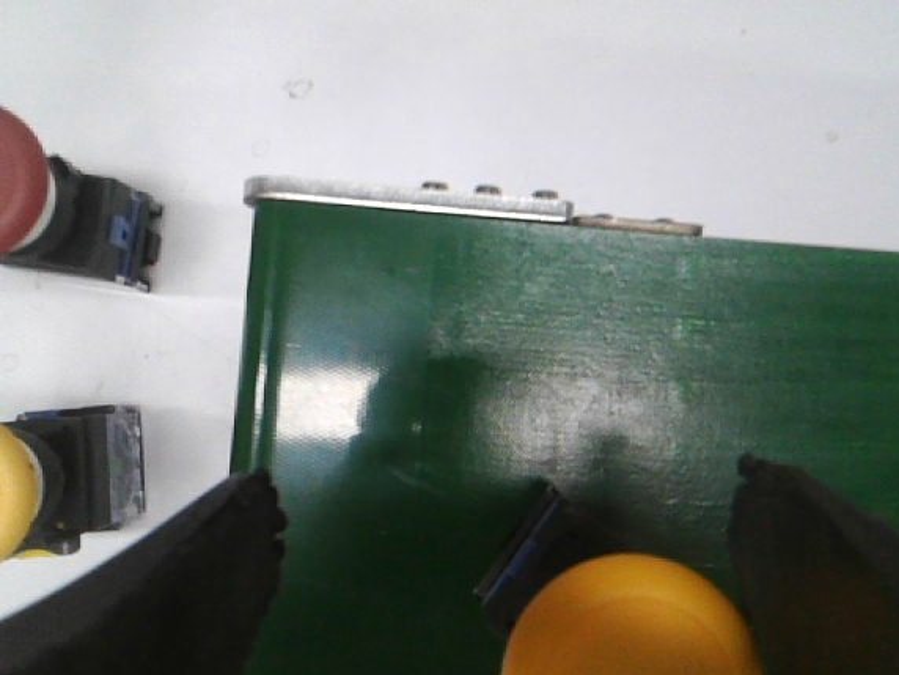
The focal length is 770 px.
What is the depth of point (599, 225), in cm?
19.3
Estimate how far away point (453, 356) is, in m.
0.190
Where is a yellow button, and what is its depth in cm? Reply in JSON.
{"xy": [631, 660], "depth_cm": 11.0}
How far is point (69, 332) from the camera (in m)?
0.252
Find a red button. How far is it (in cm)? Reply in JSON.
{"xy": [22, 156], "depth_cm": 18.0}
